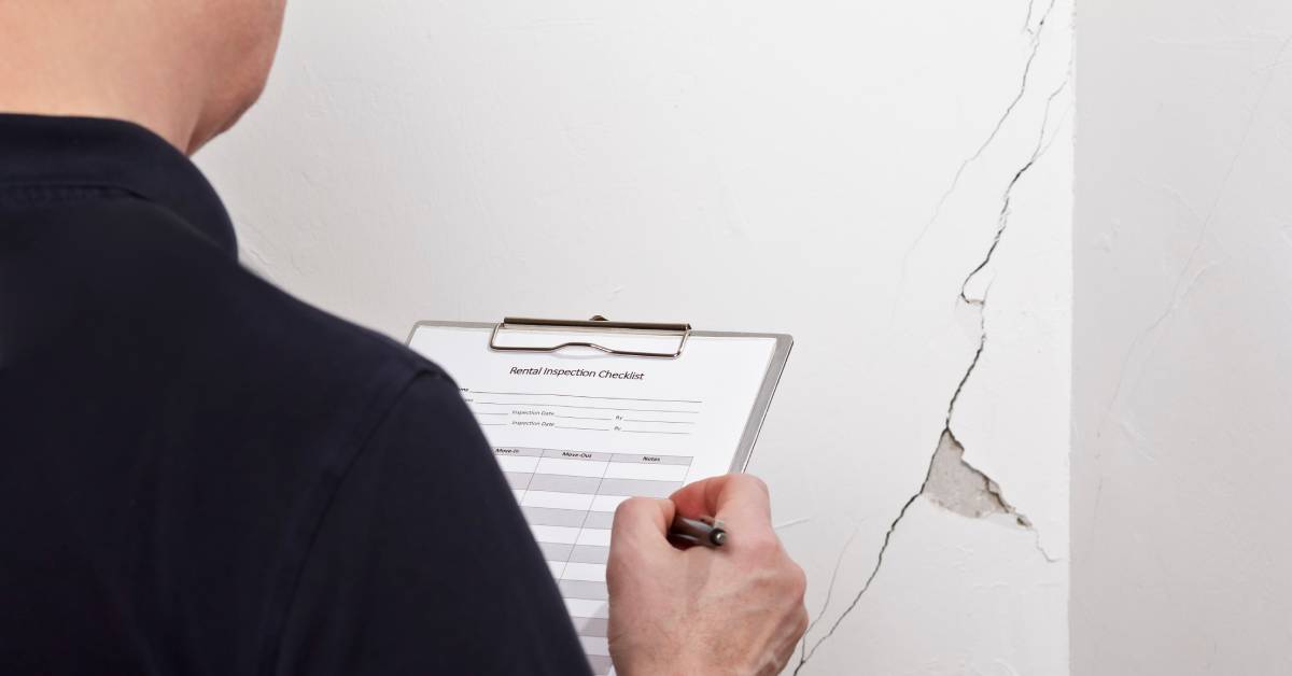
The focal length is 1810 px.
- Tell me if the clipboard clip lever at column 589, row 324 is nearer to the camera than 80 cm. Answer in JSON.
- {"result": false}
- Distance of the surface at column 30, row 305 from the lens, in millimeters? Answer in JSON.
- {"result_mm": 703}
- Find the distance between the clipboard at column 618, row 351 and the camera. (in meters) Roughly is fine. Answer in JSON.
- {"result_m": 1.10}
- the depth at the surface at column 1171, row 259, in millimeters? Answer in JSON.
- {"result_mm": 1144}
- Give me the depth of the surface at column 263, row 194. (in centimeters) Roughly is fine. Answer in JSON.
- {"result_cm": 137}
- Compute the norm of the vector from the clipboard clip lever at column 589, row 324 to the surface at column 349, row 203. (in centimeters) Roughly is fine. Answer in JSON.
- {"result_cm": 32}
